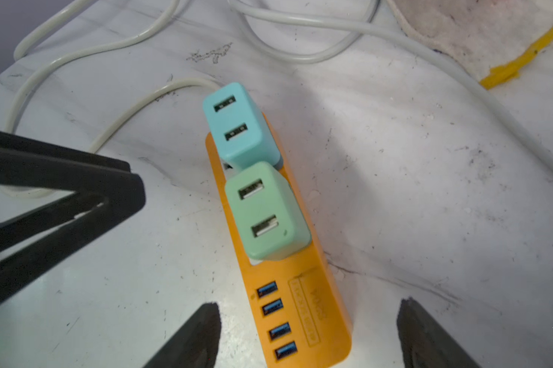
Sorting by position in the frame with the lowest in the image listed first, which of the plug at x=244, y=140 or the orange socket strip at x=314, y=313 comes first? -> the orange socket strip
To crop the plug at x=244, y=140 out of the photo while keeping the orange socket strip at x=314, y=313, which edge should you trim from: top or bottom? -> top
